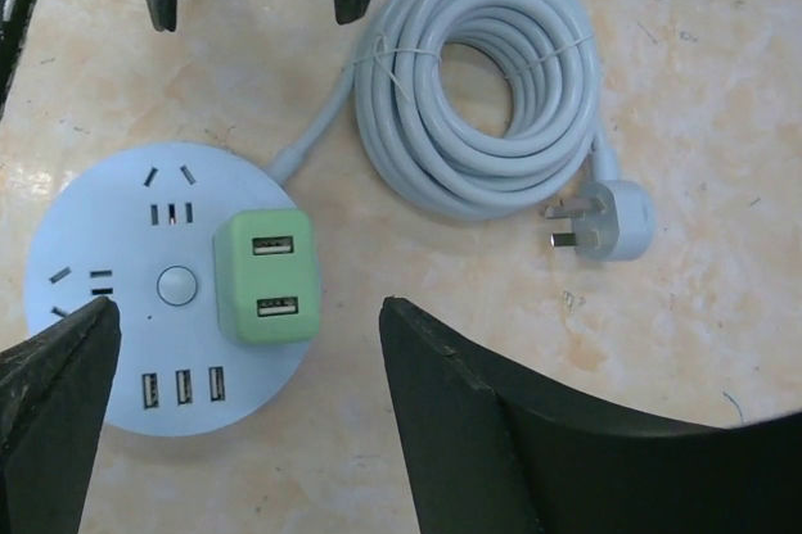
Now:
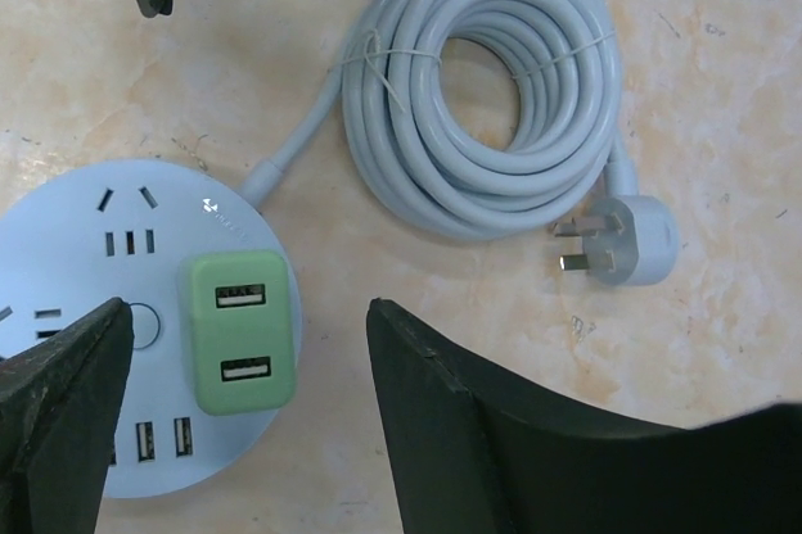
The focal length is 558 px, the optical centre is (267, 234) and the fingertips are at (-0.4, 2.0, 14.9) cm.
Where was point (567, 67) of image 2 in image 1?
[552, 65]
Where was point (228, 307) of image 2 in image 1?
[262, 255]
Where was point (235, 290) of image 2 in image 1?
[268, 241]
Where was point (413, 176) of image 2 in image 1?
[417, 159]
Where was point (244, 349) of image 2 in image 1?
[276, 290]
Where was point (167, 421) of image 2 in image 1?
[203, 370]
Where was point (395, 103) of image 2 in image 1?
[401, 94]
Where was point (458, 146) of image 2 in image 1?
[457, 133]
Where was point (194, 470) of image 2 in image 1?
[226, 414]
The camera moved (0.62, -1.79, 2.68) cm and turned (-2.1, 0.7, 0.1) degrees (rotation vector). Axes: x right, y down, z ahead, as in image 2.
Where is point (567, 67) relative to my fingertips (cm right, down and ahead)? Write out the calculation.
Same point in image 1: (552, 65)
Lens distortion: small
With the camera's turn undone = (552, 65) rotated by (2.1, -0.7, -0.1) degrees = (546, 43)
Shift in y = 43 − 67 = -24 px
Pixels from centre = 43 − 234 = -191 px
Depth = (focal length × move down − pixels from centre × move ahead) / shift = (558 × (-1.79) − (-191) × 2.68) / (-24) = (-998.82 − (-511.88)) / (-24) = -486.94 / (-24) = 20.3 cm
Right of the camera ≈ 11.0 cm
Down from the camera ≈ -6.2 cm
Offset = (right, down, depth) − fingertips = (11.0, -6.2, 20.3) − (-0.4, 2.0, 14.9) = (11.4, -8.2, 5.4) cm
Would the fingertips close on that exact spot? no
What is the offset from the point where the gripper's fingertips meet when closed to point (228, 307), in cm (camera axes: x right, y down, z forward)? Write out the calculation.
Same point in image 1: (262, 255)
Lens distortion: small
With the camera's turn undone = (262, 255) rotated by (2.1, -0.7, -0.1) degrees = (255, 235)
Shift in y = 235 − 307 = -72 px
Pixels from centre = 235 − 234 = 1 px
Depth = (focal length × move down − pixels from centre × move ahead) / shift = (558 × (-1.79) − 1 × 2.68) / (-72) = (-998.82 − 2.68) / (-72) = -1001.5 / (-72) = 13.9 cm
Right of the camera = (x − centre x) × depth / focal length = (228 − 267) × 13.9 / 558 = -1.0 cm
Down from the camera = (y − centre y) × depth / focal length = (307 − 234) × 13.9 / 558 = 1.8 cm
Offset = (right, down, depth) − fingertips = (-1.0, 1.8, 13.9) − (-0.4, 2.0, 14.9) = (-0.6, -0.2, -1.0) cm
Would the fingertips close on that exact spot? yes
